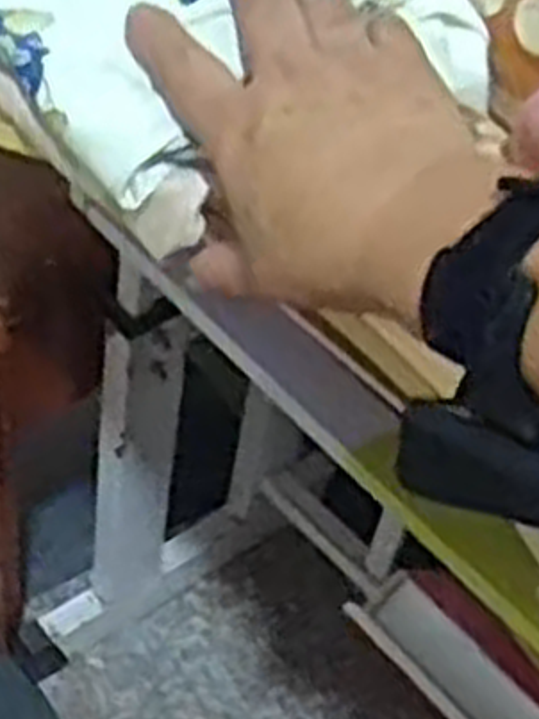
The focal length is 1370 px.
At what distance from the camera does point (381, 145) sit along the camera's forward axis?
0.428 meters

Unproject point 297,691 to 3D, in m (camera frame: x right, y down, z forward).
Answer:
(0.024, 0.276, 1.128)

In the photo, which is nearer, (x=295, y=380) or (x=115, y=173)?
(x=115, y=173)

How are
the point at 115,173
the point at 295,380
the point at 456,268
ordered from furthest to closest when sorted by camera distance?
the point at 295,380
the point at 115,173
the point at 456,268

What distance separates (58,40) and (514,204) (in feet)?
0.699

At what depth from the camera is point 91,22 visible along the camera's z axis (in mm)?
515

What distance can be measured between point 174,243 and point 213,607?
0.713 metres

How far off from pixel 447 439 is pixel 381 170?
0.084 m

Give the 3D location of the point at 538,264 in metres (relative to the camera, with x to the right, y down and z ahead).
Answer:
(0.067, -0.023, 0.360)

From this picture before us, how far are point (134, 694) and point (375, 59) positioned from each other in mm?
749

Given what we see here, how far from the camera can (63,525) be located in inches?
46.96

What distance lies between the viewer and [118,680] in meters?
1.105

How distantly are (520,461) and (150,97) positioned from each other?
0.196 meters

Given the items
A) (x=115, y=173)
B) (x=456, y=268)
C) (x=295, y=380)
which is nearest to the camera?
(x=456, y=268)

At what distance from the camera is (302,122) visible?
0.442 m

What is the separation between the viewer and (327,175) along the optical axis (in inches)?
16.89

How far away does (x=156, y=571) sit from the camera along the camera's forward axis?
3.639ft

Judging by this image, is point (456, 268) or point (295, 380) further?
point (295, 380)

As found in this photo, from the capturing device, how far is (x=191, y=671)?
1119mm

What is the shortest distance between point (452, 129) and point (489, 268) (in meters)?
0.087

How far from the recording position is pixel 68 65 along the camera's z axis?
1.659 ft

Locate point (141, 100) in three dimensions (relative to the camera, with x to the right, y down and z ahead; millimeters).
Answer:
(-46, -92, 499)
